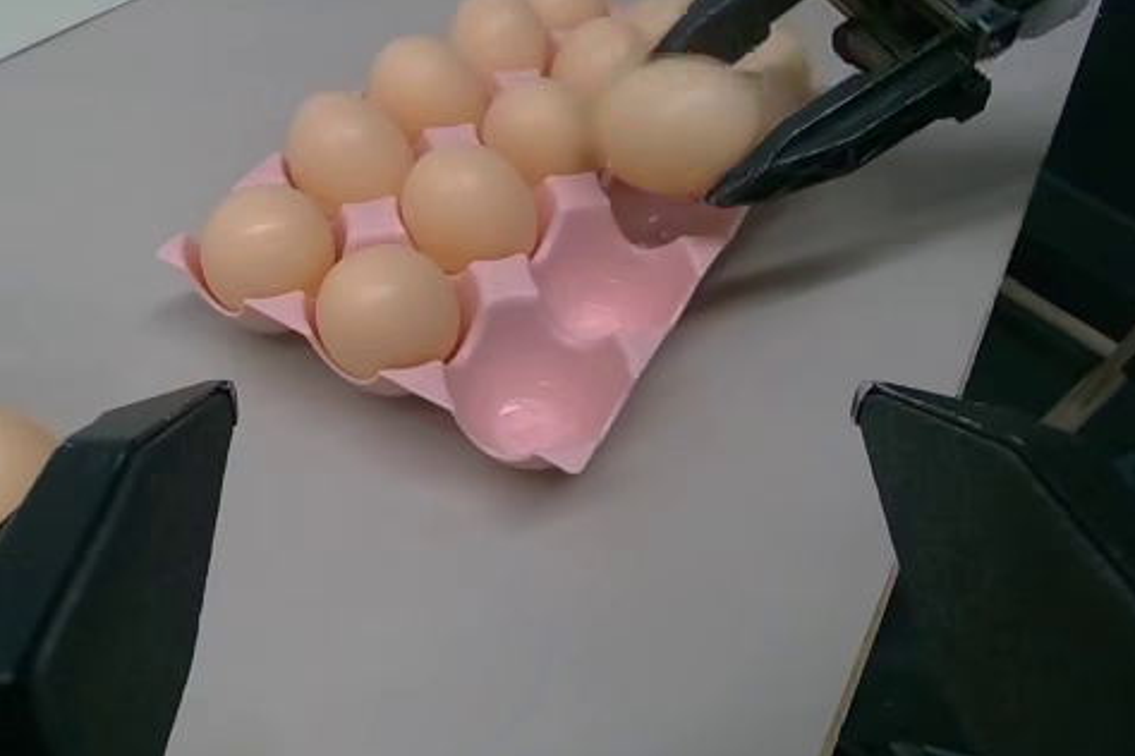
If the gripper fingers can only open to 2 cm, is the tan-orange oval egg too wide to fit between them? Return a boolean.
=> True
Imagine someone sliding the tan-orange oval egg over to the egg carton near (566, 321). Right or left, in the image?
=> right
